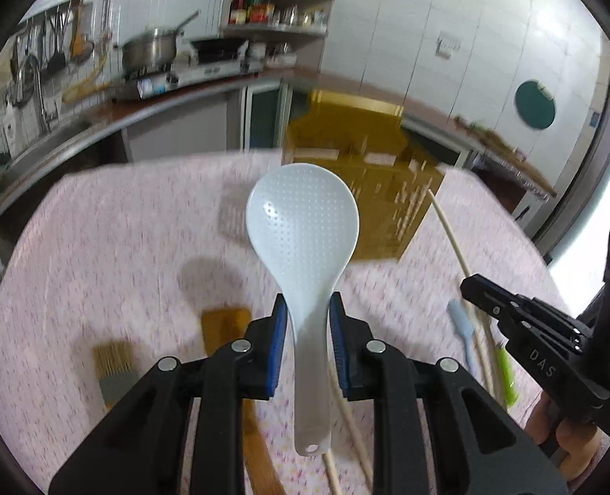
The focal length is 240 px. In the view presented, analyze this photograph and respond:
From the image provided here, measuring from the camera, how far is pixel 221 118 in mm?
1004

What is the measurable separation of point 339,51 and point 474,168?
1.220m

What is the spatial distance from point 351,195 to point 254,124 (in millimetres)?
1237

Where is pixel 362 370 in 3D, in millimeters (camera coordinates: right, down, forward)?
(19, 41, 71)

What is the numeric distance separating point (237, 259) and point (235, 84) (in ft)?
3.197

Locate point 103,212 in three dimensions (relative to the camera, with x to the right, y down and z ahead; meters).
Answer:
(-0.301, -0.049, 0.266)

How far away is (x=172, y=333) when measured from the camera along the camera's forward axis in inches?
7.44

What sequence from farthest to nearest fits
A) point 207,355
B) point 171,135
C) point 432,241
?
point 171,135
point 432,241
point 207,355

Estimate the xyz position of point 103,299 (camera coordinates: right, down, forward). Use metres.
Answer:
(-0.215, 0.057, 0.189)

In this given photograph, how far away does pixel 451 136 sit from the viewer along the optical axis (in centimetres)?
88.0

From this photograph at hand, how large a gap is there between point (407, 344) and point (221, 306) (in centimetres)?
18.9

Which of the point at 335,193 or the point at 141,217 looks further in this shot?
the point at 141,217

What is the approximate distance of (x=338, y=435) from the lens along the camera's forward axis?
0.505 ft

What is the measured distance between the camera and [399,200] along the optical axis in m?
0.220

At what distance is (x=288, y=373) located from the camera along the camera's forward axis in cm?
18.9

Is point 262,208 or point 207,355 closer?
point 262,208

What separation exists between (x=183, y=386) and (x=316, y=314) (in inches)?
2.79

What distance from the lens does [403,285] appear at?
0.269 m

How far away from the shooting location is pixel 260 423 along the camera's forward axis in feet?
0.509

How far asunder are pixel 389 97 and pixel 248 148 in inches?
33.17

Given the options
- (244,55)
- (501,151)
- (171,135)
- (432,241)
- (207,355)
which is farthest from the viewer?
(244,55)

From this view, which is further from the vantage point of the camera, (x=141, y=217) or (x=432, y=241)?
(x=432, y=241)

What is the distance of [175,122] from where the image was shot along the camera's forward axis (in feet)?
2.553
